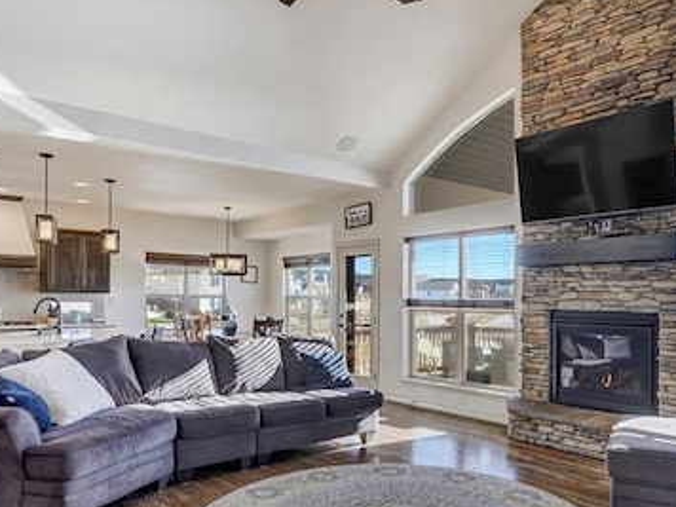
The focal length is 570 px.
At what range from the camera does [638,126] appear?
4571 millimetres

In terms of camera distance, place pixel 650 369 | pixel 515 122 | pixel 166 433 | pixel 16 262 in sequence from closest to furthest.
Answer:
1. pixel 166 433
2. pixel 650 369
3. pixel 515 122
4. pixel 16 262

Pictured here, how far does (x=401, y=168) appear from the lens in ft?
23.7

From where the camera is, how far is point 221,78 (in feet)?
17.2

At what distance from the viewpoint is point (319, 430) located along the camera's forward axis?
4.65 m

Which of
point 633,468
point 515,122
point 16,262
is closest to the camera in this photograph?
point 633,468

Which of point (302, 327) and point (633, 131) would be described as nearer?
point (633, 131)

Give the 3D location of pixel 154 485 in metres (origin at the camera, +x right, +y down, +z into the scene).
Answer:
(-1.27, 1.62, 3.88)

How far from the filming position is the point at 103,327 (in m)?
9.04

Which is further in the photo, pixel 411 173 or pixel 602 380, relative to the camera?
pixel 411 173

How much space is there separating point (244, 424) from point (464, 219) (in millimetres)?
3442

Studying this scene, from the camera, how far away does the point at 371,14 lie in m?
5.01

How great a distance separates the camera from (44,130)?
4.99 metres

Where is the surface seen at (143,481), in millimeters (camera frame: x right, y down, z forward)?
(-1255, 1483, 3624)

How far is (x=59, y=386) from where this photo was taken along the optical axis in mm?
3799

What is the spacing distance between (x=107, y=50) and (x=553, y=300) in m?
4.34

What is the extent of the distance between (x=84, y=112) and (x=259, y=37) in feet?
5.40

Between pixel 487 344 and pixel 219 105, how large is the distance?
3771 mm

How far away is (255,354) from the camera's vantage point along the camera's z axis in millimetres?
5155

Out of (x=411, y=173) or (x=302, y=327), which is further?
(x=302, y=327)

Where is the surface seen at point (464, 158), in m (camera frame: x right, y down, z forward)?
(1.48, -1.08, 6.67)

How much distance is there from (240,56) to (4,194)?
5.25m

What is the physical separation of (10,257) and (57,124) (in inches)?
166
